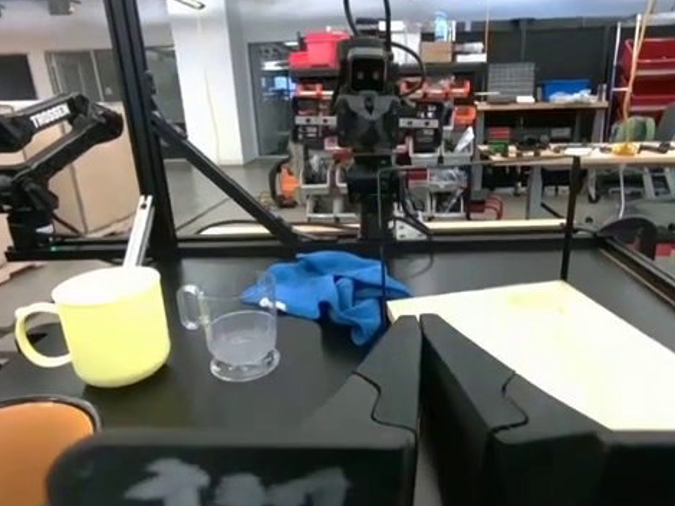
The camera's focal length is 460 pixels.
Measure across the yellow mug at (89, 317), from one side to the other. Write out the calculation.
Real size ≈ 10.6 cm
Edges: (82, 273), (100, 385)
Size in pixels = √((100 - 82)² + (385 - 273)²) = 113 px
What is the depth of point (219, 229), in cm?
89.4
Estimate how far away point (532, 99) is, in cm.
354.9
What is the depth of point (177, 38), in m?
4.74
